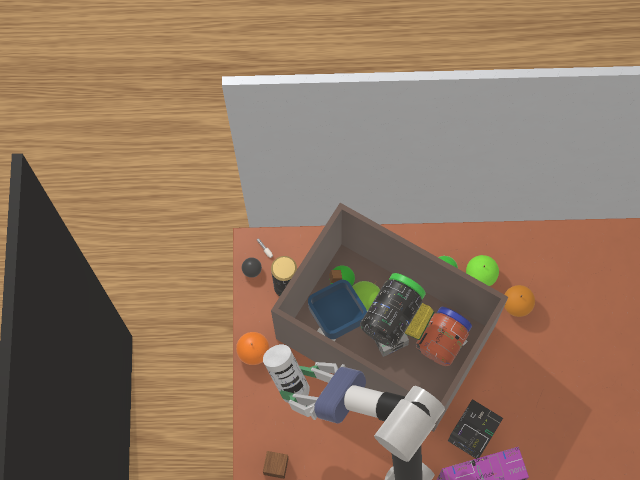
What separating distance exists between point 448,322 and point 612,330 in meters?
0.36

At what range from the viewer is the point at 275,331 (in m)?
2.60

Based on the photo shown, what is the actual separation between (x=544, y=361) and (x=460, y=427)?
0.843 feet

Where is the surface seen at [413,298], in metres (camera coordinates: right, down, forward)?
(0.181, 0.113, 2.466)

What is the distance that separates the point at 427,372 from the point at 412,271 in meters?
0.21

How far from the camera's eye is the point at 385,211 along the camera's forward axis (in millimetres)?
3418

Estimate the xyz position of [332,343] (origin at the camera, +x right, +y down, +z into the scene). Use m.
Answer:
(0.024, 0.198, 2.436)

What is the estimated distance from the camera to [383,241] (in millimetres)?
2555

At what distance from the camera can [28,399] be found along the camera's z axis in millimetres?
2363

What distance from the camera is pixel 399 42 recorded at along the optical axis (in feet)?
12.91

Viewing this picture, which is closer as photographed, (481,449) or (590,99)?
(481,449)

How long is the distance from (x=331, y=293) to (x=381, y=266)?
0.14 metres

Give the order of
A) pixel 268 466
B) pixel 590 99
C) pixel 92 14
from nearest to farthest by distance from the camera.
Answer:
pixel 268 466, pixel 590 99, pixel 92 14

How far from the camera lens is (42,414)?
2.48 metres

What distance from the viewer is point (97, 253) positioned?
3.72 metres

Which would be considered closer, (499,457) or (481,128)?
(499,457)

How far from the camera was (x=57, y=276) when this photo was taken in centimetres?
264.4
